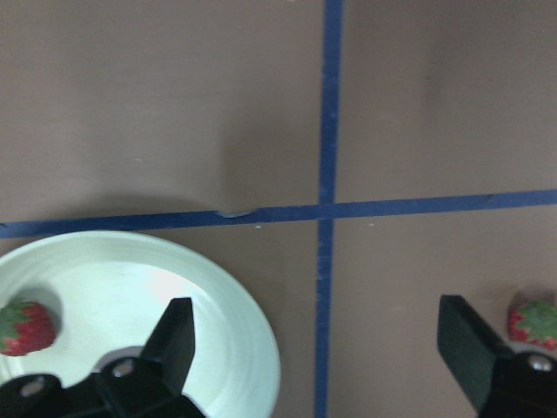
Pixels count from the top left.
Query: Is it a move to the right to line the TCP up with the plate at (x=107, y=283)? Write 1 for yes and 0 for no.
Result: 0
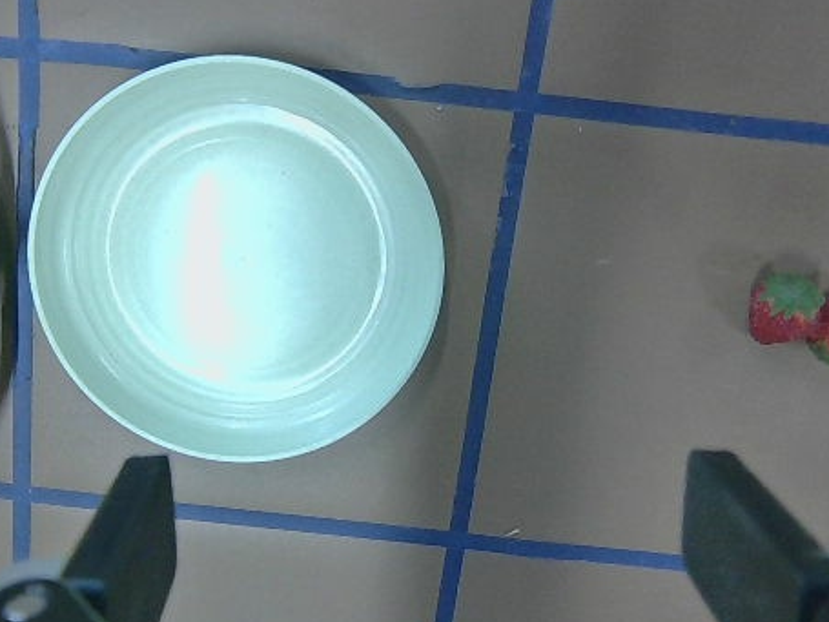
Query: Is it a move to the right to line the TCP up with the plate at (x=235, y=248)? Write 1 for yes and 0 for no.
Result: 0
